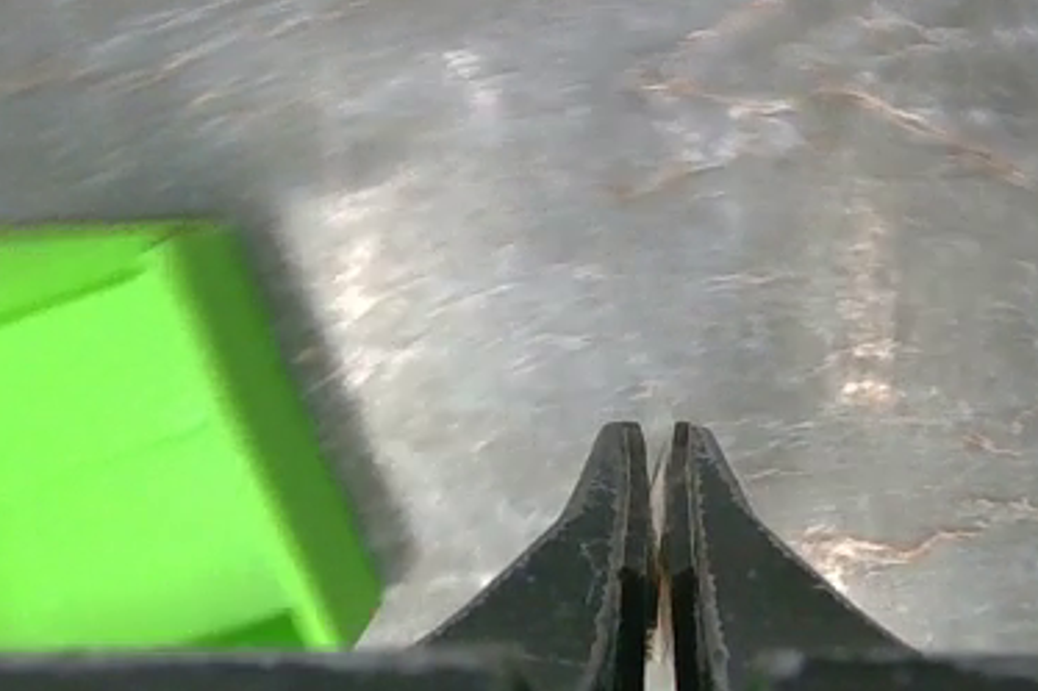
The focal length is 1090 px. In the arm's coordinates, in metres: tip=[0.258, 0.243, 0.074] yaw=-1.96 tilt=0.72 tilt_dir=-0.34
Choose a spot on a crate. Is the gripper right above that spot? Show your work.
Crate: pixel (54, 437)
Going straight down, the gripper lands at: (673, 365)
Gap right in the picture: about -0.122 m
Gap up in the picture: about -0.014 m
Picture right, in the arm's axes = (cos(yaw), sin(yaw)) = (cos(-1.96), sin(-1.96)) = (-0.379, -0.925)
Picture up, in the arm's axes = (-sin(yaw), cos(yaw)) = (0.925, -0.379)
Move = gap right * picture right + gap up * picture up = -0.122 * (-0.379, -0.925) + (-0.014) * (0.925, -0.379) = (0.033, 0.118) m
Goal = tip + move = (0.258, 0.243) + (0.033, 0.118) = (0.291, 0.361) m
Distance to move = sqrt(0.033^2 + 0.118^2) = 0.123 m
Lined up (within 0.02 m)? 0.123 >= 0.02, so no
